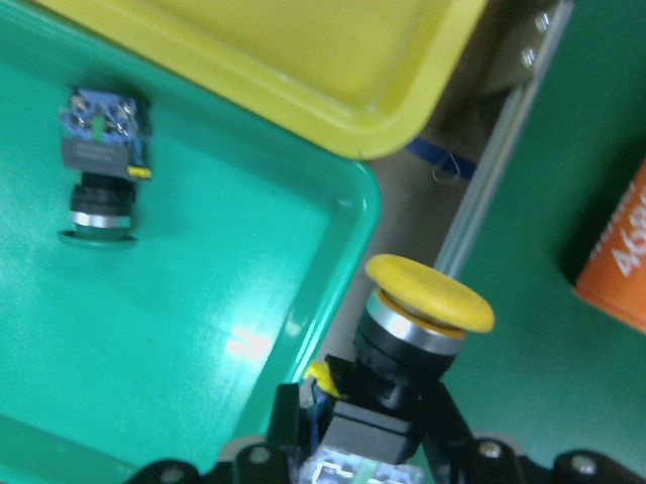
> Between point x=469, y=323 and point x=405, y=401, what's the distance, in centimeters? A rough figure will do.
3 centimeters
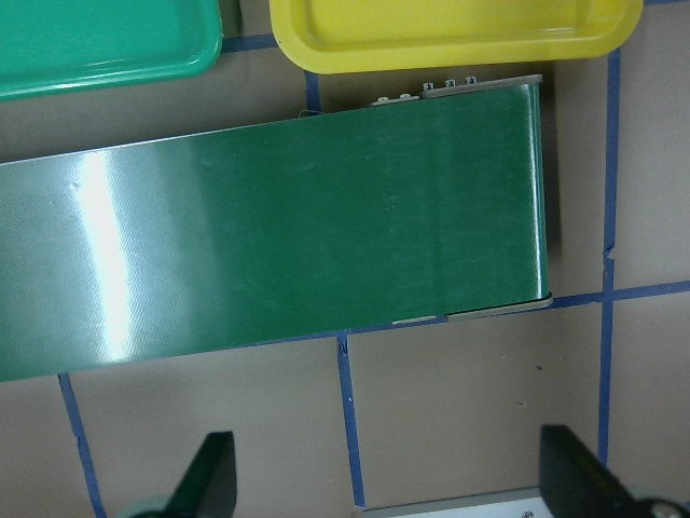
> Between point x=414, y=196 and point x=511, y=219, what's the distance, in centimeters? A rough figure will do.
7 centimeters
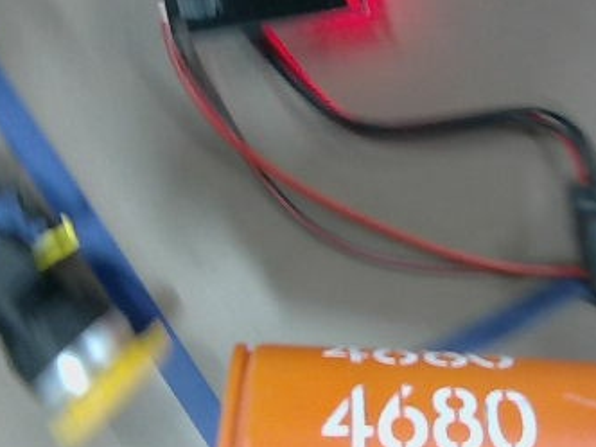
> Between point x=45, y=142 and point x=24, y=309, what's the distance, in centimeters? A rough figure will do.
5 centimeters
